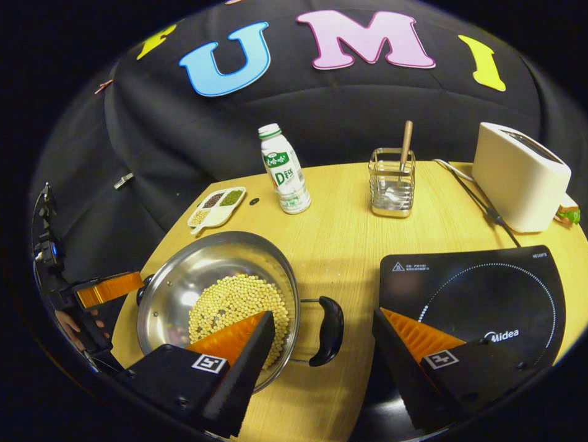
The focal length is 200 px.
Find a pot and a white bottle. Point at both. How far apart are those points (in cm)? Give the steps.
Pot: pixel (196, 260), depth ≈ 29.0 cm
White bottle: pixel (285, 170), depth ≈ 33.5 cm
Gap in the image plane ≈ 23.4 cm
Depth gap = 33.5 − 29.0 = 4.5 cm
Total distance = √(gap in the image plane² + depth gap²) = √(23.4² + 4.5²) = 23.8 cm
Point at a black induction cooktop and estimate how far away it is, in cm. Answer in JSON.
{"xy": [475, 297], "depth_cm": 15.2}
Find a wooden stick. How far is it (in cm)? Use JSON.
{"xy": [406, 142], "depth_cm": 31.9}
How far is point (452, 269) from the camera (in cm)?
18.5
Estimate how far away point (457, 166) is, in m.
0.43
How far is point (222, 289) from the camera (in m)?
0.28
